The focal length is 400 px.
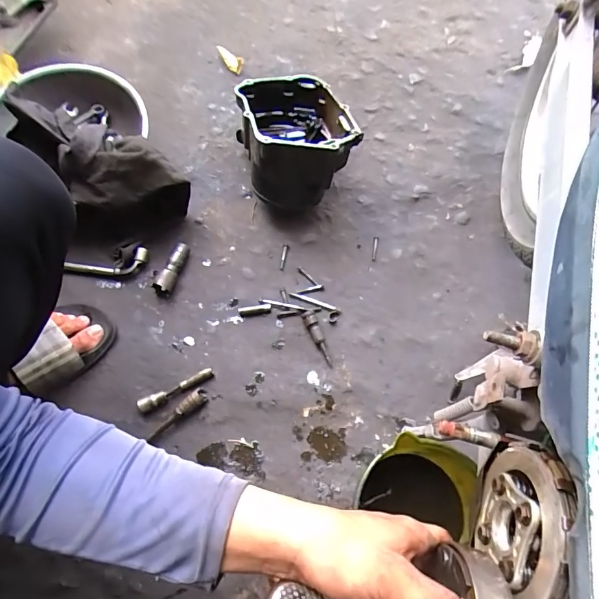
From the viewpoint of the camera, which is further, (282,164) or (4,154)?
(282,164)

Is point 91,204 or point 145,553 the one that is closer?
point 145,553

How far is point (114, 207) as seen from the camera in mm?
578

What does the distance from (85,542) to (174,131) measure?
67.8 cm

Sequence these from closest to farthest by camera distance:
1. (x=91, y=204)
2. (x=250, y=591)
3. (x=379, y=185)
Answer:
1. (x=250, y=591)
2. (x=91, y=204)
3. (x=379, y=185)

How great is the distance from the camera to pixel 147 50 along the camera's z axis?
78.6cm

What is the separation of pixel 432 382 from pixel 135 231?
0.510 m

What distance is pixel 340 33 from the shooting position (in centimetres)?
82.1

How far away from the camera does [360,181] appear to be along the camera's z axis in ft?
2.334

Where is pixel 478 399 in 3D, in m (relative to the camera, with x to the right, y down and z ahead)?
(0.170, 0.095, 0.378)

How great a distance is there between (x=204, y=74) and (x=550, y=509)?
857 millimetres

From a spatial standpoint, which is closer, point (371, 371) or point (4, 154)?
point (4, 154)

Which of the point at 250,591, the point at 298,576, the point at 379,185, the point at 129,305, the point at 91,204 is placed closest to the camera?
the point at 298,576

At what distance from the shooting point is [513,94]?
784 mm

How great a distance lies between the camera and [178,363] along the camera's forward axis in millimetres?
603

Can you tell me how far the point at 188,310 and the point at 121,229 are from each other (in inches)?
6.27

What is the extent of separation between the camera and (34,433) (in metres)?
0.293

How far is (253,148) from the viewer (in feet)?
1.931

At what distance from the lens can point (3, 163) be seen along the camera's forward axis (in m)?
0.278

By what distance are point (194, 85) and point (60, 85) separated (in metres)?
0.225

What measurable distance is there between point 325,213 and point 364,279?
140 millimetres

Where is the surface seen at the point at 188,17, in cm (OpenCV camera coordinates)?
(-22.7, -57.4, 81.2)

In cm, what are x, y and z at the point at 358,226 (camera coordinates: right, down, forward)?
(10.3, -12.7, 69.2)
